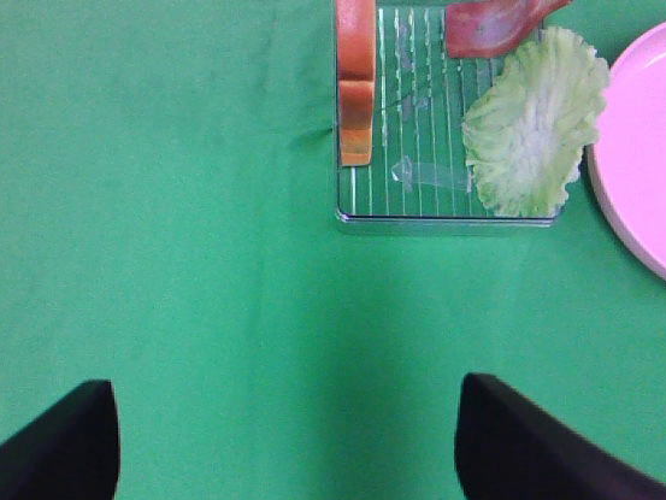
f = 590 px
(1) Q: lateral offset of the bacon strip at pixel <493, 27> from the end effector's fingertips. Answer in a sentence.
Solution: To line the gripper up with the bacon strip at pixel <493, 27>, it needs to move 6.0 inches right.
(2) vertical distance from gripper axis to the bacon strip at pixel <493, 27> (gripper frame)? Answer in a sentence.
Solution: The end-effector-frame vertical offset from the gripper line to the bacon strip at pixel <493, 27> comes out to 3.1 inches up.
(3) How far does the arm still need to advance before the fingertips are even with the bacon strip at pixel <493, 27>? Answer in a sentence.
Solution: In the pointing direction, the distance still to close between the jaws and the bacon strip at pixel <493, 27> is 14.0 inches.
